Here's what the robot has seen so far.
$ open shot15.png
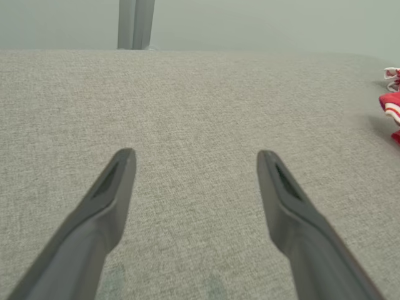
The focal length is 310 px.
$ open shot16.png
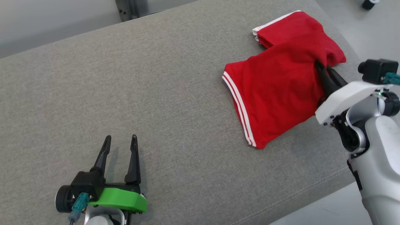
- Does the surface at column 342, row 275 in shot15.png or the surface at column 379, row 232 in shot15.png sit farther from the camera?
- the surface at column 379, row 232 in shot15.png
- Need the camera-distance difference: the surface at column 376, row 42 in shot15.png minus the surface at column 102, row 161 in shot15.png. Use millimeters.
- 786 mm
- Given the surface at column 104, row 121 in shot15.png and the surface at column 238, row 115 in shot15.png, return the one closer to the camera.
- the surface at column 104, row 121 in shot15.png
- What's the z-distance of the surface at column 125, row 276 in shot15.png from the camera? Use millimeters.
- 135 mm
